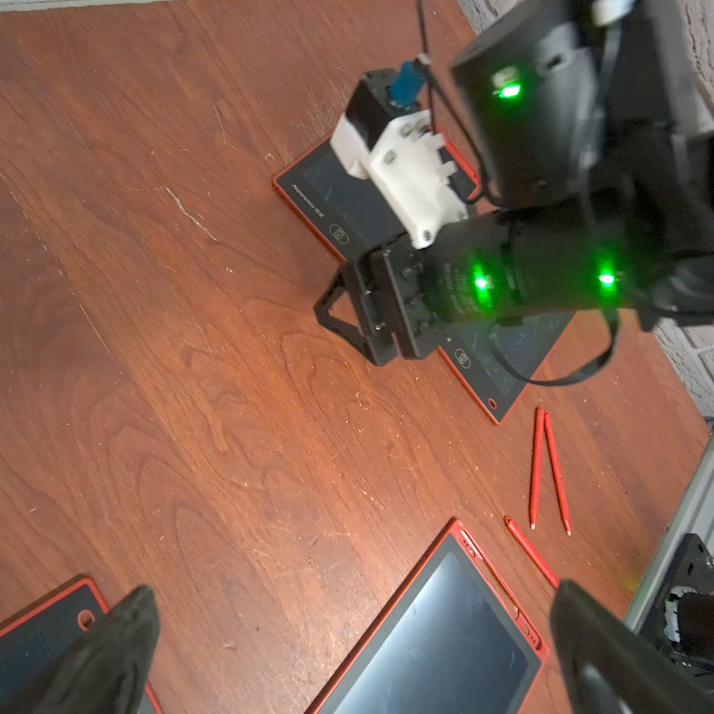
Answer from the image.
1. What side-to-side motion aligns the claw with the tablet near (x=452, y=650)?
a) right by 7.4 cm
b) left by 7.4 cm
a) right by 7.4 cm
2. How far ahead of the fingertips, along the approach axis, is the tablet near (x=452, y=650)?
a) 12.6 cm
b) 25.6 cm
a) 12.6 cm
3. Would the hand remain short of the red stylus near (x=551, y=442) following a 10 cm forward move along its axis?
a) No
b) Yes
b) Yes
4. left/right distance from the fingertips to the red stylus near (x=551, y=442)
a) right by 19.9 cm
b) left by 19.9 cm
a) right by 19.9 cm
5. What is the vertical displacement of the tablet near (x=452, y=650) from the gripper axis in the end effector's frame?
a) up by 24.3 cm
b) down by 24.3 cm
b) down by 24.3 cm
